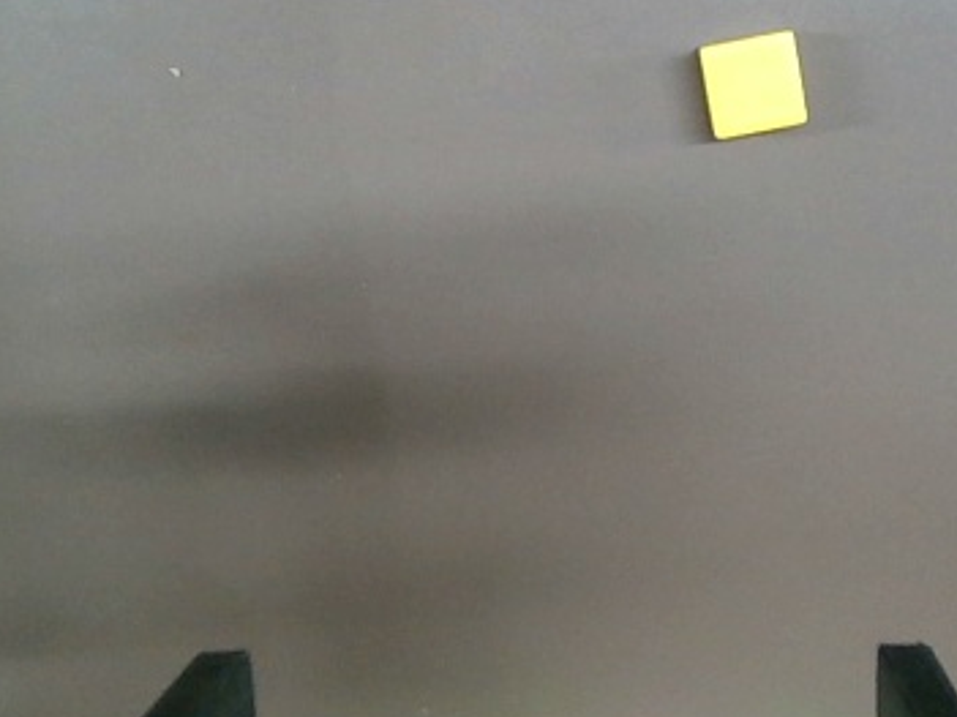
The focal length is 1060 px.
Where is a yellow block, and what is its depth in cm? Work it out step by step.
Pixel: (753, 85)
Edges: (745, 40), (762, 132)
Apparent span = sqrt((762 - 745)^2 + (132 - 40)^2) = 94 px
Physical span ≈ 4.9 cm
Distance from the camera = focal length * physical span / apparent span = 1060 * 4.9 / 94 = 55.3 cm
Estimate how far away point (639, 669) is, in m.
0.688
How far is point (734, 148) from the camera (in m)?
0.607
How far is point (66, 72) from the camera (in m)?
0.613
